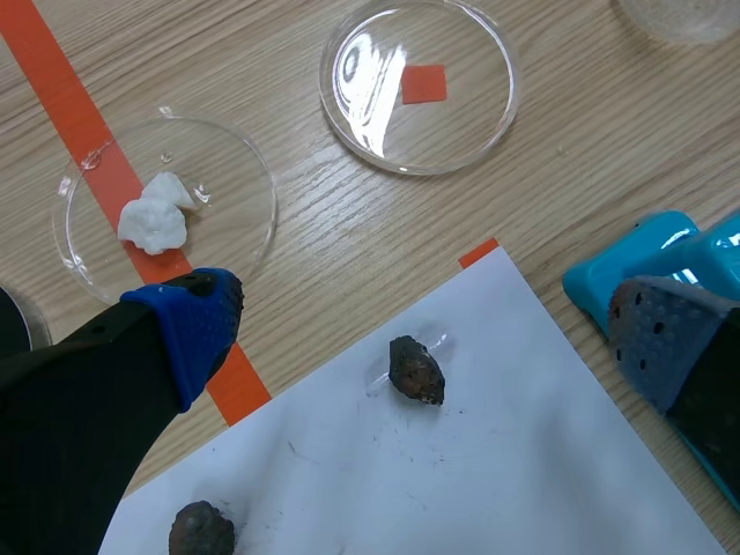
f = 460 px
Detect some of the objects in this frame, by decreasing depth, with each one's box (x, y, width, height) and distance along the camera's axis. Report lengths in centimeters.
clear petri dish: [319, 0, 200, 175]; 21.6 cm
clear petri dish: [52, 111, 224, 193]; 19.8 cm
white cotton ball: [141, 171, 56, 38]; 18.8 cm
white cotton ball: [118, 198, 69, 58]; 18.3 cm
white paper sheet: [101, 247, 623, 308]; 18.1 cm
dark brown rock: [388, 335, 57, 70]; 17.5 cm
dark brown rock: [169, 501, 67, 54]; 16.0 cm
blue plastic tool: [563, 212, 177, 298]; 8.5 cm

